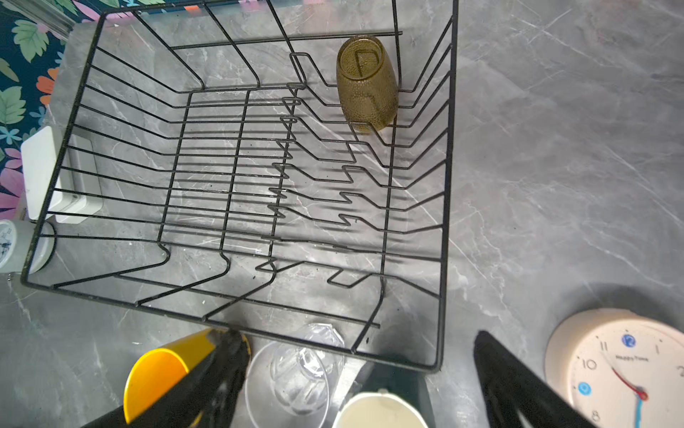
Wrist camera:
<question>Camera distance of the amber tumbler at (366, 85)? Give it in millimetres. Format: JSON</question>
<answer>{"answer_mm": 239}</answer>
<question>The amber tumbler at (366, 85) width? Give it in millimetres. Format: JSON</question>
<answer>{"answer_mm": 62}</answer>
